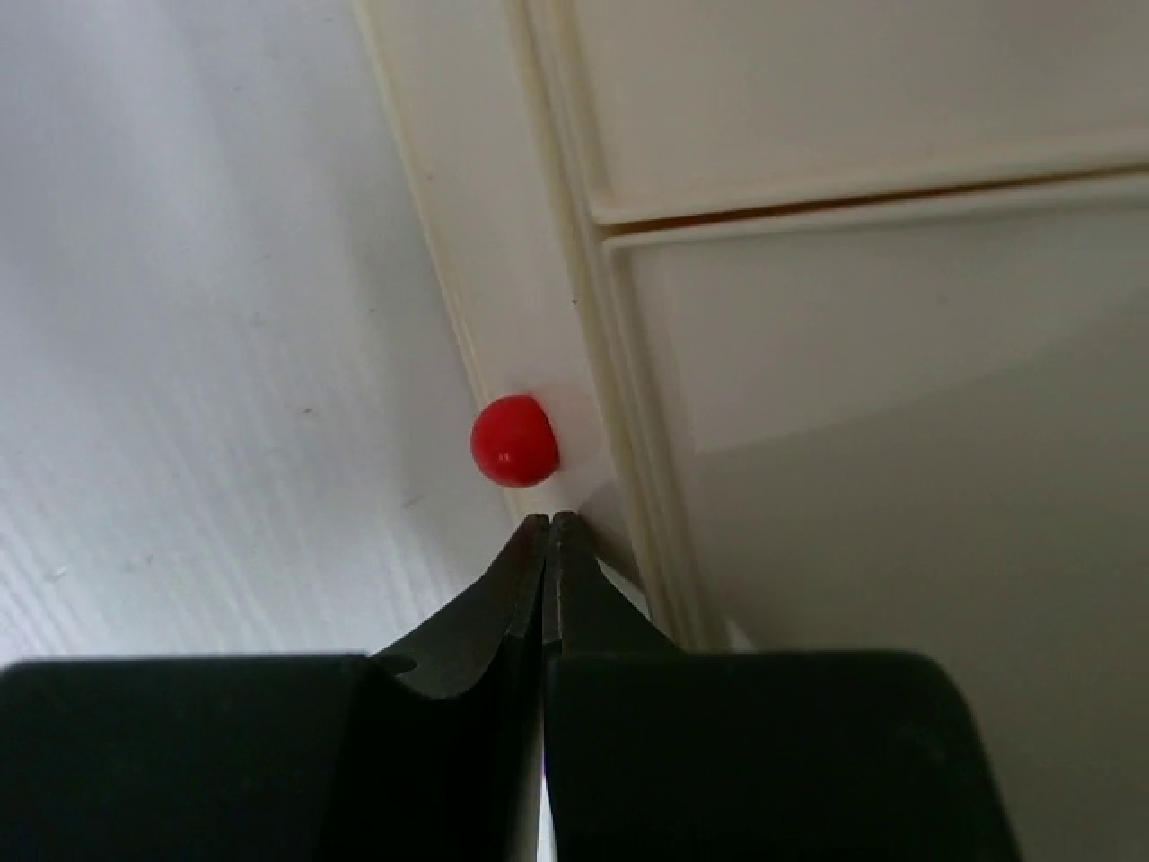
In this image, is the small red knob narrower than 3 cm? (Y/N) Answer: Y
What's the range from the camera to the small red knob? (in cm) Answer: 14.0
